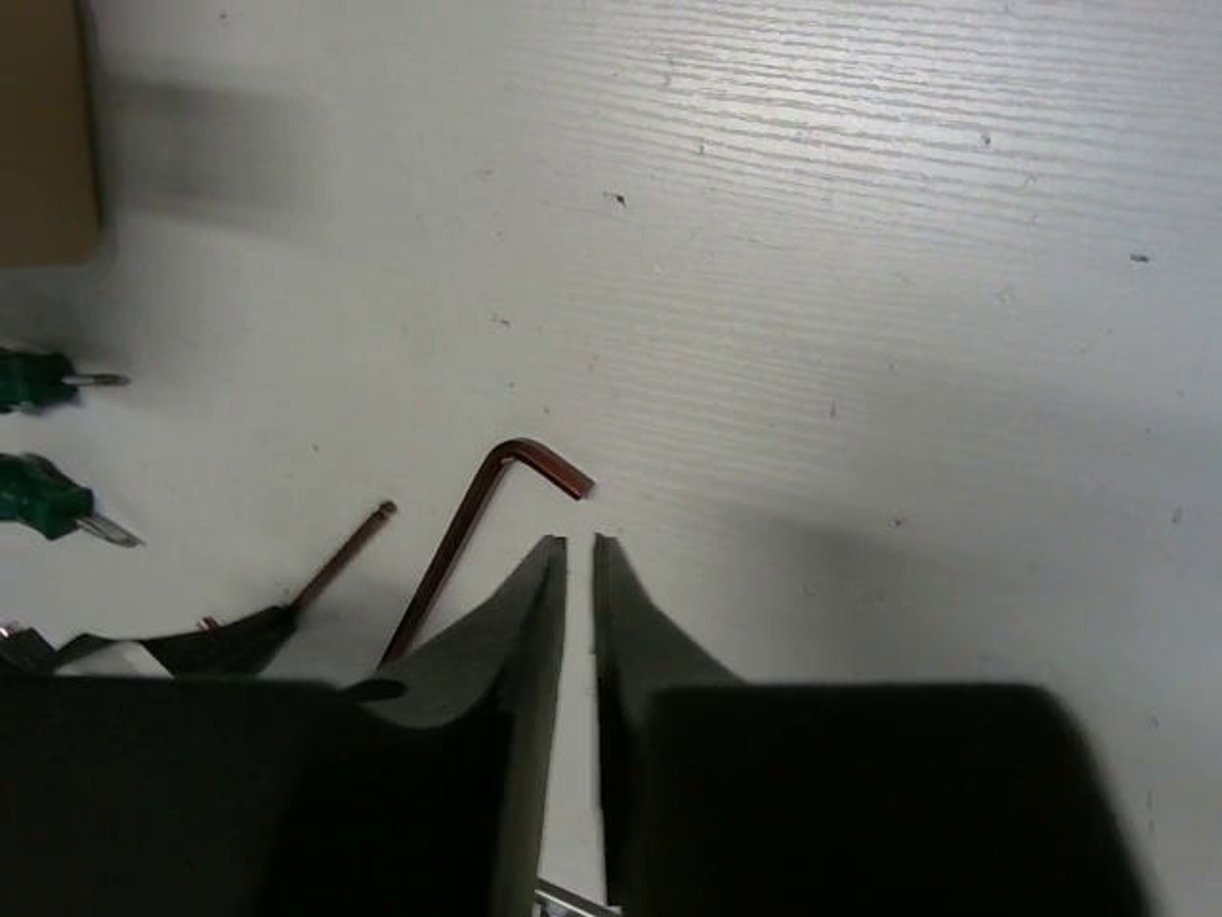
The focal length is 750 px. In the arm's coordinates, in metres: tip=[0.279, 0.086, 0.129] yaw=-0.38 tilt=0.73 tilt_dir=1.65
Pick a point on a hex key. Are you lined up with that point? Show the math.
Hex key: at (531, 453)
Spot straight below the gripper: (723, 441)
Gap right in the picture ≈ -0.070 m
Gap up in the picture ≈ -0.010 m
Picture right, in the arm's axes = (cos(yaw), sin(yaw)) = (cos(-0.38), sin(-0.38)) = (0.929, -0.371)
Picture up, in the arm's axes = (-sin(yaw), cos(yaw)) = (0.371, 0.929)
Move = gap right × picture right + gap up × picture up = -0.070 × (0.929, -0.371) + (-0.010) × (0.371, 0.929) = (-0.069, 0.017) m
New position = tip + move = (0.279, 0.086) + (-0.069, 0.017) = (0.210, 0.103) m
Length of the move = √((-0.069)² + 0.017²) = 0.071 m
Lined up (within 0.02 m)? 0.071 ≥ 0.02, so no
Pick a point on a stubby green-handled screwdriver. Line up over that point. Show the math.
Stubby green-handled screwdriver: at (41, 497)
Spot straight below the gripper: (723, 441)
Gap right in the picture ≈ -0.344 m
Gap up in the picture ≈ -0.055 m
Picture right, in the arm's axes = (cos(yaw), sin(yaw)) = (cos(-0.38), sin(-0.38)) = (0.929, -0.371)
Picture up, in the arm's axes = (-sin(yaw), cos(yaw)) = (0.371, 0.929)
Move = gap right × picture right + gap up × picture up = -0.344 × (0.929, -0.371) + (-0.055) × (0.371, 0.929) = (-0.340, 0.077) m
New position = tip + move = (0.279, 0.086) + (-0.340, 0.077) = (-0.061, 0.163) m
Length of the move = √((-0.340)² + 0.077²) = 0.349 m
Already lined up (within 0.02 m)? 0.349 ≥ 0.02, so no
